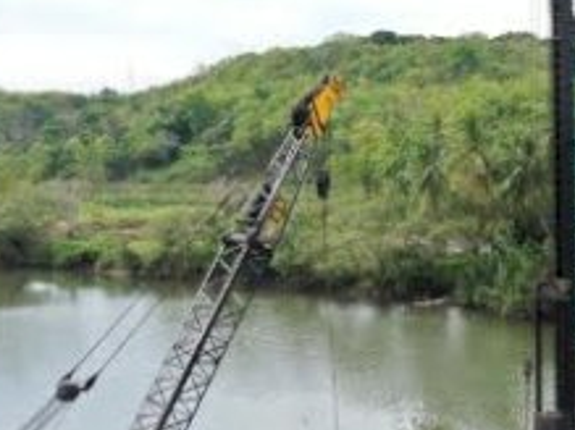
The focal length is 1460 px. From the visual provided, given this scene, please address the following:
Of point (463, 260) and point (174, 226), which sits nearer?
point (463, 260)

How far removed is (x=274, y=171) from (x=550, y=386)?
66.2 feet

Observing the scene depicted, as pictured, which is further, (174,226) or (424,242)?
(174,226)

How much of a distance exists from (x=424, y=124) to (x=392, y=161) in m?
3.24

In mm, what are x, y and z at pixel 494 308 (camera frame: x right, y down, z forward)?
(8064, 3624, 56757)

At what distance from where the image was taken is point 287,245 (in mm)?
69166

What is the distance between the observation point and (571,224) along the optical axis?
24866mm

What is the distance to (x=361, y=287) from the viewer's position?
65.1m

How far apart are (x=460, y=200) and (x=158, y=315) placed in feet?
44.7

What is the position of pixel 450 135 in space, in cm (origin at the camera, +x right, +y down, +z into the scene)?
(659, -328, 5945)

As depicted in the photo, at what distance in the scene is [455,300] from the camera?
198 feet

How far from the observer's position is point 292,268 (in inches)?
2697

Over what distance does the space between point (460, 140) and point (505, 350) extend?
484 inches

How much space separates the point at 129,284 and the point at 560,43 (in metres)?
53.2

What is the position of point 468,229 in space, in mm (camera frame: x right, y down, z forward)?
(7460, 571, 60341)

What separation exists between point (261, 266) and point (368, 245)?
41.8 m

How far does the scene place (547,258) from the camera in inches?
2186

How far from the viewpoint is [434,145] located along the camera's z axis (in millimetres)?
61462

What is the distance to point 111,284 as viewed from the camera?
76.3 m

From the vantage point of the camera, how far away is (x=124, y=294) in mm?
71514
